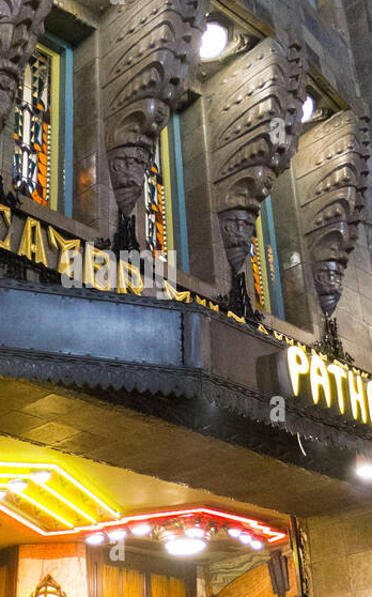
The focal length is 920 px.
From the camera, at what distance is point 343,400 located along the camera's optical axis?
11.0 metres

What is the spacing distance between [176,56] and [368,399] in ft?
17.2

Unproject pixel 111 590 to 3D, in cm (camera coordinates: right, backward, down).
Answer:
(-123, -1495, 480)

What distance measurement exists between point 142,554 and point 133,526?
221 cm

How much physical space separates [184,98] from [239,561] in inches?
322

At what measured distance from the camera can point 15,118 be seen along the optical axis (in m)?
12.1

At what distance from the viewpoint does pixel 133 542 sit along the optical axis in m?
15.3

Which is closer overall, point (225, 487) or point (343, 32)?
point (225, 487)

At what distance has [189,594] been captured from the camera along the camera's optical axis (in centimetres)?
1661

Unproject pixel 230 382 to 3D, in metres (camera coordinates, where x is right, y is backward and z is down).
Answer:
(0.44, -9.37, 0.86)

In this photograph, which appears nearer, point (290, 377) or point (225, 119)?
point (290, 377)

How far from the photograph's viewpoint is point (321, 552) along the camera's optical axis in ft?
44.5

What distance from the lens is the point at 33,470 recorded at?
11.3m

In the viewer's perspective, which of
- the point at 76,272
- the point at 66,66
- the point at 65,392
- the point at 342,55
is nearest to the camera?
the point at 65,392

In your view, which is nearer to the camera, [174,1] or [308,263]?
[174,1]

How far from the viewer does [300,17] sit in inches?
628

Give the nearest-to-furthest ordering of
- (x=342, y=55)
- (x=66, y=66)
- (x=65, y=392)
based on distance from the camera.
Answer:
1. (x=65, y=392)
2. (x=66, y=66)
3. (x=342, y=55)

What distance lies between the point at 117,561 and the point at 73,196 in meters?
6.47

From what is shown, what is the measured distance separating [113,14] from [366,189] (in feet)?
18.0

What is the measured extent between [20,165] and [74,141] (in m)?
1.11

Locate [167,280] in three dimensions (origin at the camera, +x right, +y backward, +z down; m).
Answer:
(-0.26, -12.29, -0.23)

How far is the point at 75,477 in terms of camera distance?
460 inches

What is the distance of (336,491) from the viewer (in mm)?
12018
